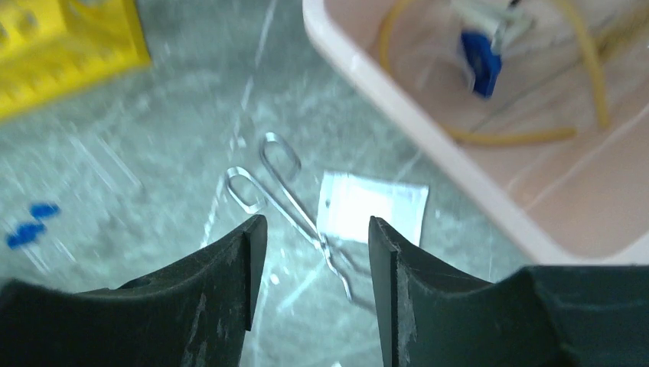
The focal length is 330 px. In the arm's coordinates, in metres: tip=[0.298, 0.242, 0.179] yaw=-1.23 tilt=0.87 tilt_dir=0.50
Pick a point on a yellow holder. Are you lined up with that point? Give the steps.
Yellow holder: pixel (46, 64)
Where the gripper would land, going straight down: (358, 198)
Error right in the picture ≈ -0.320 m
Error up in the picture ≈ 0.136 m
Picture right, in the arm's axes = (cos(yaw), sin(yaw)) = (cos(-1.23), sin(-1.23)) = (0.334, -0.942)
Picture up, in the arm's axes = (-sin(yaw), cos(yaw)) = (0.942, 0.334)
Move = error right * picture right + error up * picture up = -0.320 * (0.334, -0.942) + 0.136 * (0.942, 0.334) = (0.021, 0.347) m
New position = tip + move = (0.298, 0.242) + (0.021, 0.347) = (0.319, 0.589) m
Distance to move = sqrt(0.021^2 + 0.347^2) = 0.348 m
Lined up (within 0.02 m)? 0.348 >= 0.02, so no
